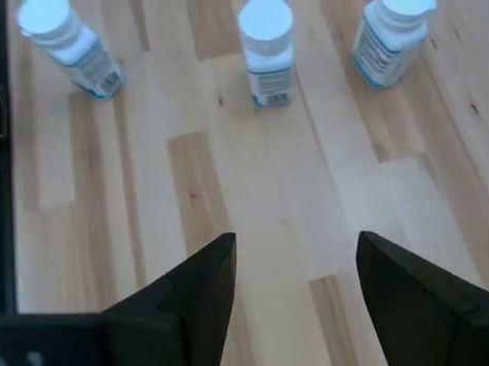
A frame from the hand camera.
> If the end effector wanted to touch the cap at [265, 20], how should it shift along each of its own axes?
0.4 inches left; 3.3 inches up; 6.8 inches forward.
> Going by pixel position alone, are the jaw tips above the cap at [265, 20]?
No.
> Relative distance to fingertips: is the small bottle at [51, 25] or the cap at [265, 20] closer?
The cap.
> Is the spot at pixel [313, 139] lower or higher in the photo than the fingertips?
Higher.
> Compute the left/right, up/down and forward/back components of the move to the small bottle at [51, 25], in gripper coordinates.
6.6 inches left; 3.2 inches up; 6.9 inches forward.
